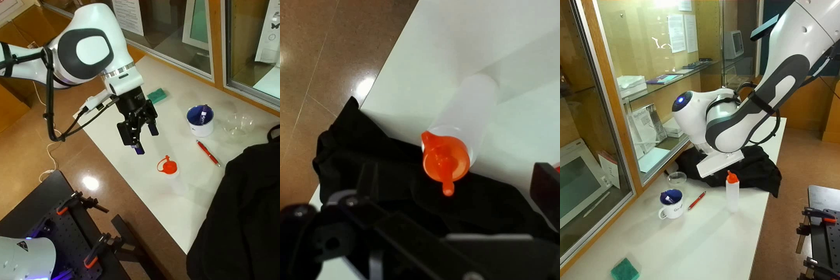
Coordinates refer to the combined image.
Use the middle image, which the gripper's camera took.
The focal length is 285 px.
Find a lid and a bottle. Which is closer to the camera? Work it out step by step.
Lid: at (447, 155), depth ≈ 25.0 cm
Bottle: at (473, 107), depth ≈ 30.5 cm
Depths: 25.0 < 30.5
Answer: lid
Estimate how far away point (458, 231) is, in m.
0.46
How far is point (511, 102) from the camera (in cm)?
38.0
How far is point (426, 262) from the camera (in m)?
0.08
